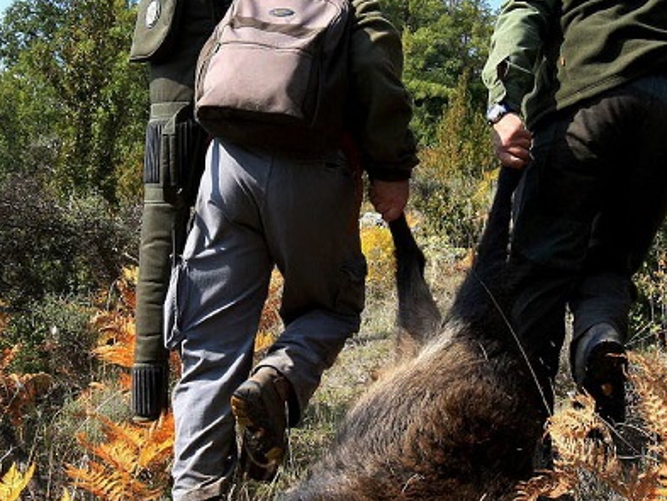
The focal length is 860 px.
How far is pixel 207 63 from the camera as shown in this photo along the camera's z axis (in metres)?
3.10

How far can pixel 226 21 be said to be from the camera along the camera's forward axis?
123 inches

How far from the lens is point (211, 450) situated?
3.00 metres

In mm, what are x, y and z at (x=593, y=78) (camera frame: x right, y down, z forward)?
(1009, -668, 3280)

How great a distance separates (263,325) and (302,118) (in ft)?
7.39

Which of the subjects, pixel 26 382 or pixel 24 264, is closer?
pixel 26 382

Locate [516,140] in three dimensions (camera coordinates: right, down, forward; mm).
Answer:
(668, -402, 3099)

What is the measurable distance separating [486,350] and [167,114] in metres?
1.51

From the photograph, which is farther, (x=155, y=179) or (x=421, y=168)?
(x=421, y=168)

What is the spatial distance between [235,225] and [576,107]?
1399 millimetres

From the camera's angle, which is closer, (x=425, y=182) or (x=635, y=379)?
(x=635, y=379)

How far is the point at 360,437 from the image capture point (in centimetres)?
279

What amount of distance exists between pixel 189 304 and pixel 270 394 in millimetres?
549

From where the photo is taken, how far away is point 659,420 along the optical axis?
6.06 feet

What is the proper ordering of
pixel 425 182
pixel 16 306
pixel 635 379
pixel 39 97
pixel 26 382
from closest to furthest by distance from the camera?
pixel 635 379 → pixel 26 382 → pixel 16 306 → pixel 425 182 → pixel 39 97

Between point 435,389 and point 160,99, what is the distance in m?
1.56

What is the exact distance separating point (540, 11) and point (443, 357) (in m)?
1.47

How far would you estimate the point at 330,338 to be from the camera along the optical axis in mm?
3207

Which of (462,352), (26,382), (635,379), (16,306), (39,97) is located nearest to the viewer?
(635,379)

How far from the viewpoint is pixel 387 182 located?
3.26 metres

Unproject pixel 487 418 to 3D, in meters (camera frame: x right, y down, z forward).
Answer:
(0.49, 0.54, 2.70)

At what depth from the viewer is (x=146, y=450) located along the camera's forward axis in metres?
3.17

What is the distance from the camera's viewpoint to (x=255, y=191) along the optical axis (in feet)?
10.1
